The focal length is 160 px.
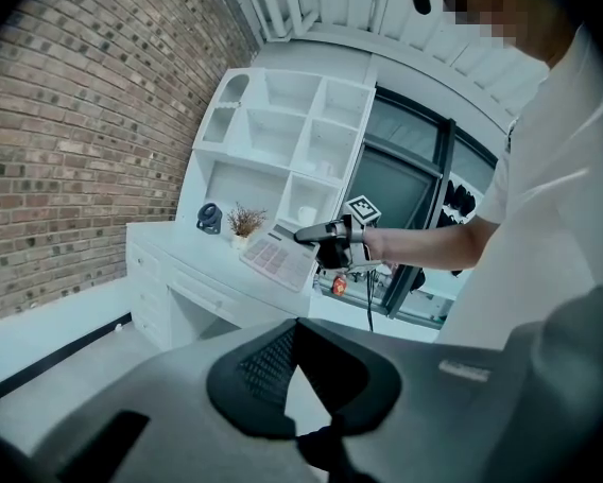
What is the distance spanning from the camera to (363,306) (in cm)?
150.9

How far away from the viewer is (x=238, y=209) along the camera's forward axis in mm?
1122

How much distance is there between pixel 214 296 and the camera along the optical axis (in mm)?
533

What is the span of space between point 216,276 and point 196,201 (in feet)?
2.68

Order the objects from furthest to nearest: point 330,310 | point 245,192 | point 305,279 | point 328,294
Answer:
point 328,294
point 330,310
point 245,192
point 305,279

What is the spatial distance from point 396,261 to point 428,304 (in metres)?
1.98

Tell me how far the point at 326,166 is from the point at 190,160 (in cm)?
86.5

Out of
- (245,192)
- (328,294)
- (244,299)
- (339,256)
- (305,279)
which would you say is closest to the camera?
(305,279)

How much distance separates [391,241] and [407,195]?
1442 millimetres

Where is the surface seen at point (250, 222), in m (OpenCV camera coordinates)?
(-0.277, -0.104, 0.832)

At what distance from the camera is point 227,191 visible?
1.12 m

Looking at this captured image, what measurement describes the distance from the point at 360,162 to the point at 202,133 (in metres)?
1.30

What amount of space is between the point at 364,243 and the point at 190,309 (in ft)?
3.26

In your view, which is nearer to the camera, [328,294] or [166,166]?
[166,166]

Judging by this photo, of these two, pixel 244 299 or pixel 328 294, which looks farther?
pixel 328 294

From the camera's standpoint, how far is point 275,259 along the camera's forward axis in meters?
0.28

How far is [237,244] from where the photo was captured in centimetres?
85.1

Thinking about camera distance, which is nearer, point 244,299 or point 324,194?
point 244,299

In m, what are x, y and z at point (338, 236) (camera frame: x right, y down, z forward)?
(0.078, -0.011, 0.336)

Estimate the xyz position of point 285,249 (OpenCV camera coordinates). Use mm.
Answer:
(-32, 16, 308)

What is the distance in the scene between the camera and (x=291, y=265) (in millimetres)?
284

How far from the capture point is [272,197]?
1.09 m

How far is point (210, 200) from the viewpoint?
1.14m
